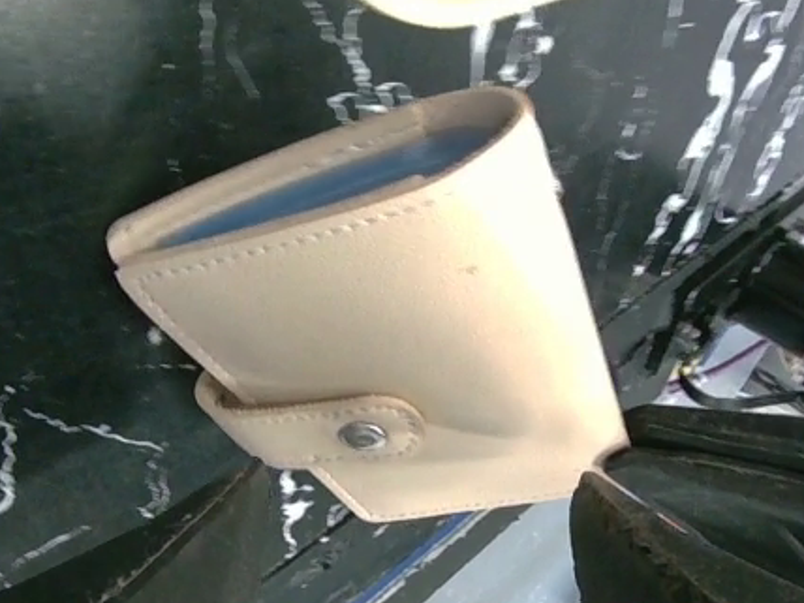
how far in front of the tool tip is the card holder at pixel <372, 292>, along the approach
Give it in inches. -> 0.2in.
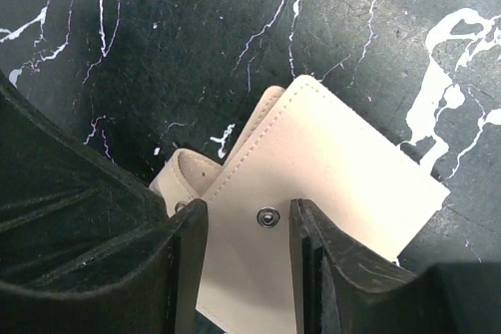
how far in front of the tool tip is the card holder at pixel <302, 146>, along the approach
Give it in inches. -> 0.7in.
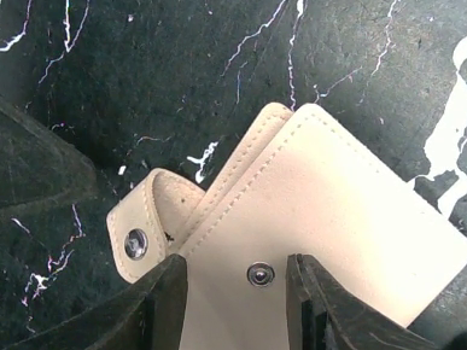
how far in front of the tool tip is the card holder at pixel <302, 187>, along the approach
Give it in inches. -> 0.7in.
